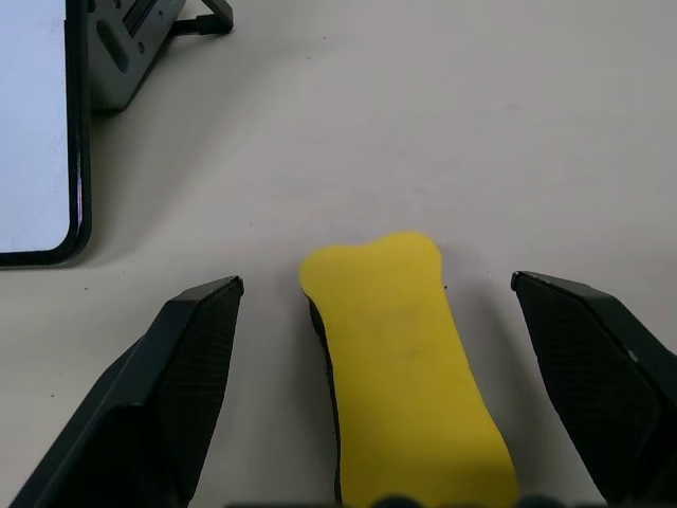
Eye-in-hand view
(1) Compute the depth of the spot at (x=324, y=181) in camera coordinates. Give it in cm.
Solution: 15.8
(2) Let me know the depth of the spot at (x=625, y=470). Give it in cm.
Solution: 6.4
(3) How far from the spot at (x=406, y=443) is the spot at (x=364, y=477)? Give it in cm.
Solution: 1.1
(4) I want the one farther from the camera, the spot at (x=193, y=491) or the spot at (x=406, y=443).
Solution: spot at (x=406, y=443)
(5) i need the depth for the spot at (x=200, y=440)
Give it in cm.
Solution: 7.4
(6) What distance is the spot at (x=364, y=477) from the camera at? Give it in cm.
Solution: 8.7
